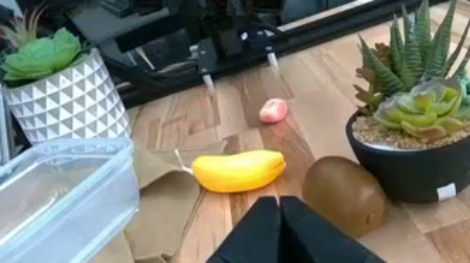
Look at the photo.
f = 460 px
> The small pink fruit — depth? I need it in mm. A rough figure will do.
Around 528 mm
